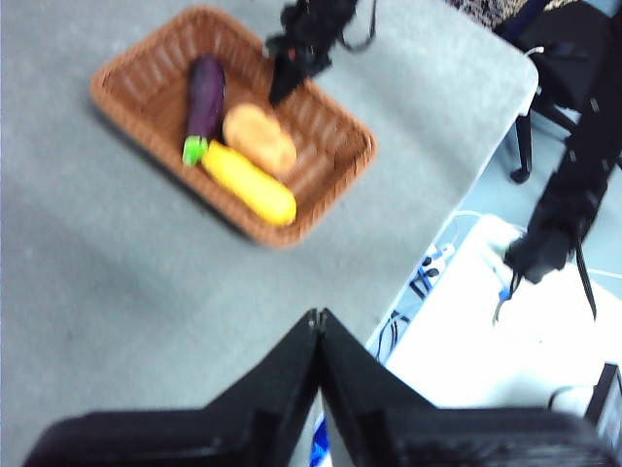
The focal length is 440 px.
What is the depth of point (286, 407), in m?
0.079
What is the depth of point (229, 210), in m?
0.510
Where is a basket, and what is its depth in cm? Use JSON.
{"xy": [141, 88], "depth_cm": 57.3}
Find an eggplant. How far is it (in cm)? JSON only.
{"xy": [206, 73], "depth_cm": 58.0}
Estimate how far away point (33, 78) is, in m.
0.583
